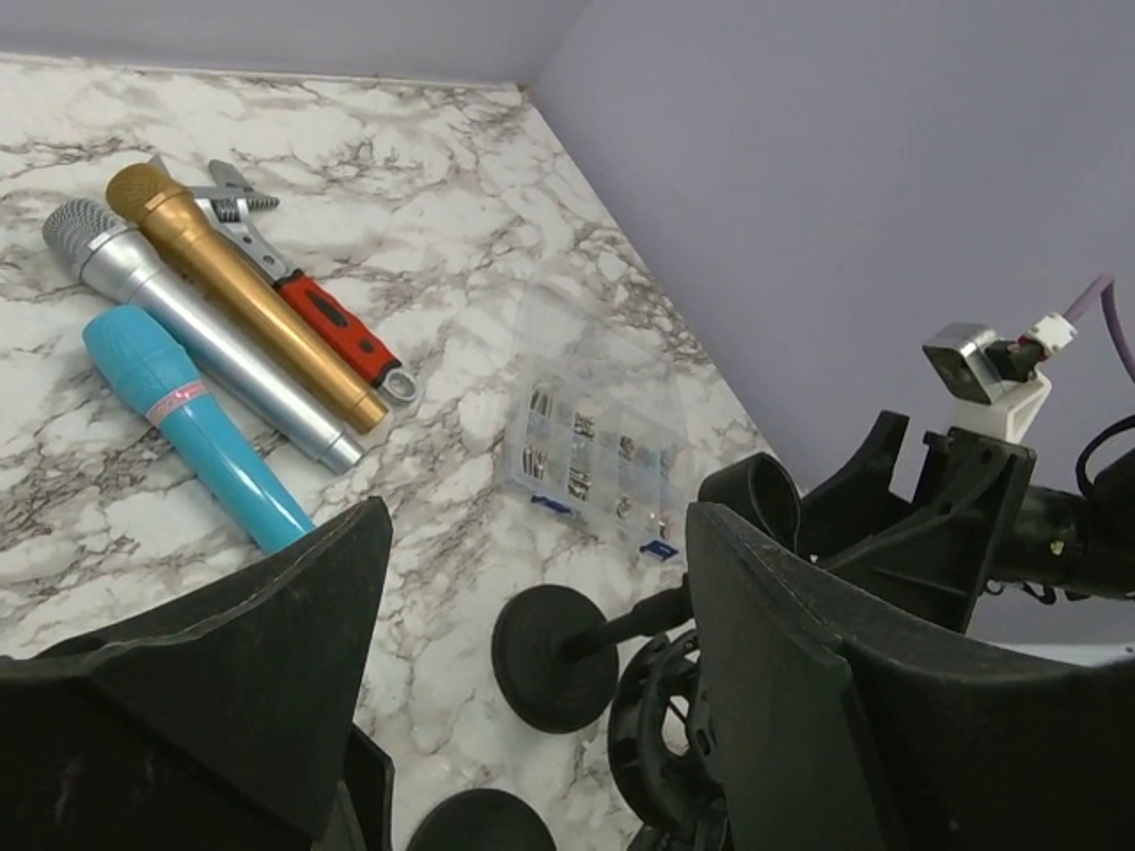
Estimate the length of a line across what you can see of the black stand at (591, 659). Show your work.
Real span: about 8.9 cm
Edge pixels: (590, 601), (594, 720)
Apparent span = sqrt((594 - 590)^2 + (720 - 601)^2) = 119 px
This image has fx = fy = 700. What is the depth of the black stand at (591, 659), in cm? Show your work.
Depth = focal length * real span / apparent span = 700 * 8.9 / 119 = 52.4 cm
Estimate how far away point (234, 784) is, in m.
0.08
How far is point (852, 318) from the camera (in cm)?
82.1
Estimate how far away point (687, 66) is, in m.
0.83
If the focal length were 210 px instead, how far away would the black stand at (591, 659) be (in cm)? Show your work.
Depth = focal length * real span / apparent span = 210 * 8.9 / 119 = 15.7 cm
